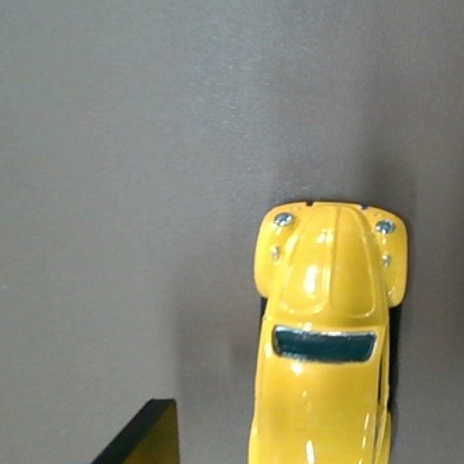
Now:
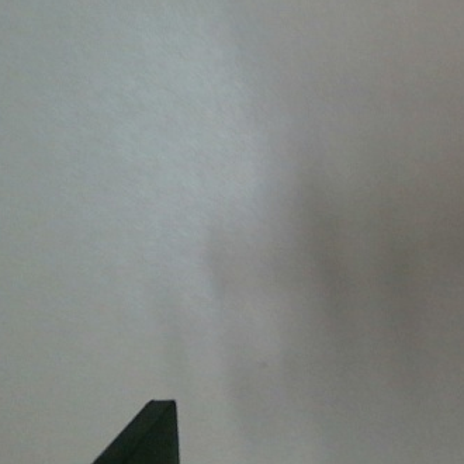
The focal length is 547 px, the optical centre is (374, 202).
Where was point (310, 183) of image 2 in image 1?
out of view
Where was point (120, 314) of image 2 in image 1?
out of view
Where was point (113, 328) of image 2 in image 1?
out of view
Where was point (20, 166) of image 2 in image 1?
out of view
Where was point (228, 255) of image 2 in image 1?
out of view
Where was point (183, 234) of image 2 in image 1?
out of view
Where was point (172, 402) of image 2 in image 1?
on the gripper
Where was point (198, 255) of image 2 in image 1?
out of view
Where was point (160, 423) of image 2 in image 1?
on the gripper
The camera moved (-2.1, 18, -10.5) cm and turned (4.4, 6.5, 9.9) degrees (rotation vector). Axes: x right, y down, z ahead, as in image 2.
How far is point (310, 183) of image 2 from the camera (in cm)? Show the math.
Same point in image 1: out of view, so can't triangulate
Depth by eye ~ 28.2 cm
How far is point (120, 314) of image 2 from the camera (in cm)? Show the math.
Same point in image 1: out of view, so can't triangulate
Depth by eye ~ 27.1 cm
